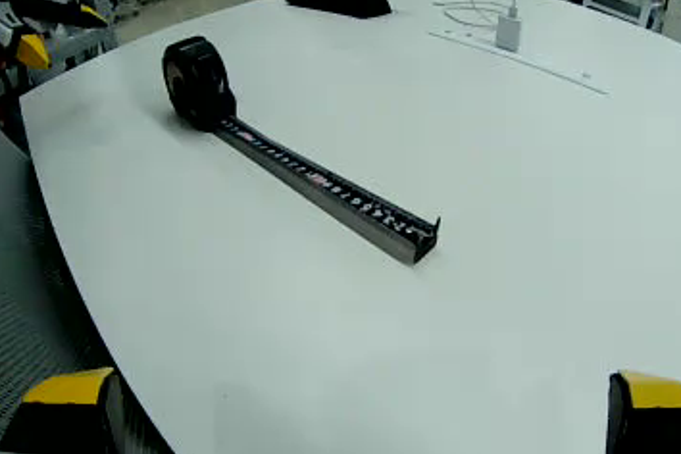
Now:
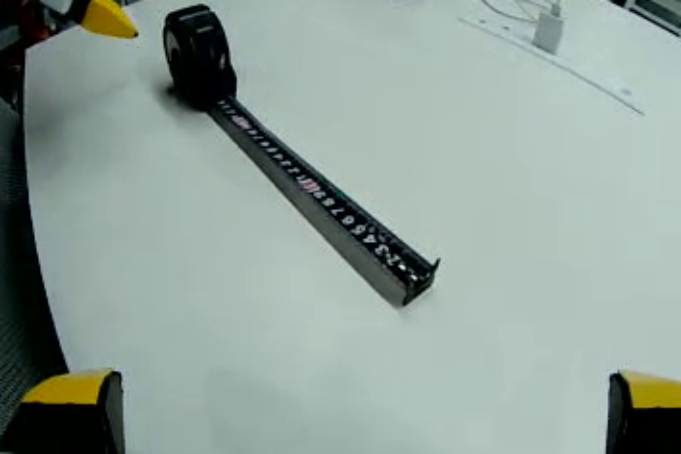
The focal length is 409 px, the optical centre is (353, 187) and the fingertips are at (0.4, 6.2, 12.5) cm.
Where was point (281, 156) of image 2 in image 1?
[287, 159]
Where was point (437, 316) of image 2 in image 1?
[445, 270]
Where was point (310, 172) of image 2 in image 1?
[315, 168]
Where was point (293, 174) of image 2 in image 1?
[301, 172]
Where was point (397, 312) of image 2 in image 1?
[409, 269]
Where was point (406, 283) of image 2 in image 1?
[415, 243]
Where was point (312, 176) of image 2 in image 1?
[318, 171]
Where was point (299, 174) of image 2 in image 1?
[306, 171]
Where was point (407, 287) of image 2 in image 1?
[416, 246]
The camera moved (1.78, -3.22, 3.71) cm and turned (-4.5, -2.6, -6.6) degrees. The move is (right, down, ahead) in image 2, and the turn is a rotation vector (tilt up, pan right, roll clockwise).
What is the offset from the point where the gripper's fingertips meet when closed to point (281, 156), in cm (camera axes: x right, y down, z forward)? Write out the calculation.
Match in image 1: (287, 159)
Lens distortion: small
Corrected for the turn = (287, 159) rotated by (4.5, 2.6, 6.6) degrees = (311, 120)
Parallax in y = 120 - 156 = -36 px
Pixels from centre = 120 - 187 = -67 px
Depth = (focal length * move down - pixels from centre * move ahead) / parallax = (409 * (-3.22) - (-67) * 3.71) / (-36) = (-1316.98 - (-248.57)) / (-36) = -1068.41 / (-36) = 29.7 cm
Right of the camera = (x - centre x) * depth / focal length = (281 - 353) * 29.7 / 409 = -5.2 cm
Down from the camera = (y - centre y) * depth / focal length = (156 - 187) * 29.7 / 409 = -2.3 cm
From the fingertips = (right, down, depth) - fingertips = (-5.2, -2.3, 29.7) - (0.4, 6.2, 12.5) = (-5.6, -8.5, 17.2) cm
Between the fingers? no
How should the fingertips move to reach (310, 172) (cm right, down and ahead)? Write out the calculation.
Match in image 1: (315, 168)
Lens distortion: small
Corrected for the turn = (315, 168) rotated by (4.5, 2.6, 6.6) degrees = (338, 133)
Parallax in y = 133 - 172 = -39 px
Pixels from centre = 133 - 187 = -54 px
Depth = (focal length * move down - pixels from centre * move ahead) / parallax = (409 * (-3.22) - (-54) * 3.71) / (-39) = (-1316.98 - (-200.34)) / (-39) = -1116.64 / (-39) = 28.6 cm
Right of the camera = (x - centre x) * depth / focal length = (310 - 353) * 28.6 / 409 = -3.0 cm
Down from the camera = (y - centre y) * depth / focal length = (172 - 187) * 28.6 / 409 = -1.0 cm
From the fingertips = (right, down, depth) - fingertips = (-3.0, -1.0, 28.6) - (0.4, 6.2, 12.5) = (-3.4, -7.2, 16.1) cm
Between the fingers? no
